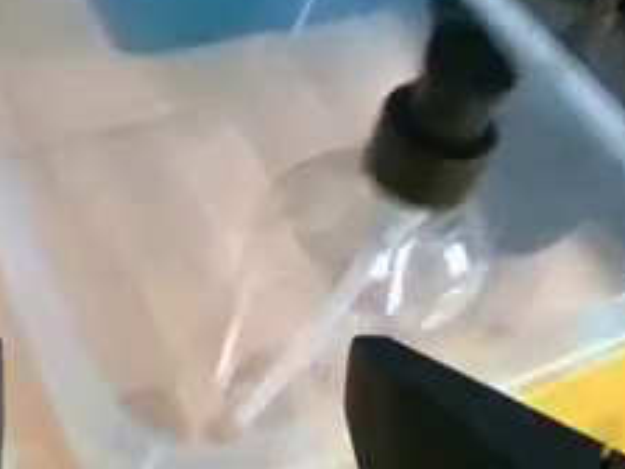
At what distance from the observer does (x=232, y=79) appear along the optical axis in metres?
0.476

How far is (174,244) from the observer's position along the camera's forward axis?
0.401 m

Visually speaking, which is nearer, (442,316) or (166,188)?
(442,316)

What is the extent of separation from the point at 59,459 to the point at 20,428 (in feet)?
0.065

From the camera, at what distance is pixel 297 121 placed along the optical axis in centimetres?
47.0

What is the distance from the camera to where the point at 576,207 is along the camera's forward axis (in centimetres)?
29.8

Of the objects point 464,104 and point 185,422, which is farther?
point 185,422

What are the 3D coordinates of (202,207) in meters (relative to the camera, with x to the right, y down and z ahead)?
(-0.052, -0.012, 0.419)

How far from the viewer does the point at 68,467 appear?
0.331m

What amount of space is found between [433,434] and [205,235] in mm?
327

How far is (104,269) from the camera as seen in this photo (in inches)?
15.15

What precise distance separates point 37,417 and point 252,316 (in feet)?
0.329

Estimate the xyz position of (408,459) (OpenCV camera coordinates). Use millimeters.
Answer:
(9, 22, 93)

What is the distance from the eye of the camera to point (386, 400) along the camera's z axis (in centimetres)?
9.7

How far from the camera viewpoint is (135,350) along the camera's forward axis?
36.5 centimetres

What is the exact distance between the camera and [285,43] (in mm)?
501

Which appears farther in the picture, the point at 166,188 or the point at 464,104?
the point at 166,188

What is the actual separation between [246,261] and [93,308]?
7.3 cm

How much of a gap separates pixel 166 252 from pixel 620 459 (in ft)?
1.081

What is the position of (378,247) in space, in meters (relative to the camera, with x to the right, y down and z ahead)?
(0.016, 0.003, 0.251)

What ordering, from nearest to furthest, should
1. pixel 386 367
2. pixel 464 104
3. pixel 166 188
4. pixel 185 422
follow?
pixel 386 367, pixel 464 104, pixel 185 422, pixel 166 188

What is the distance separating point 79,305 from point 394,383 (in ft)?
0.969

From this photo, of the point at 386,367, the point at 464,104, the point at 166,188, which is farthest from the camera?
the point at 166,188
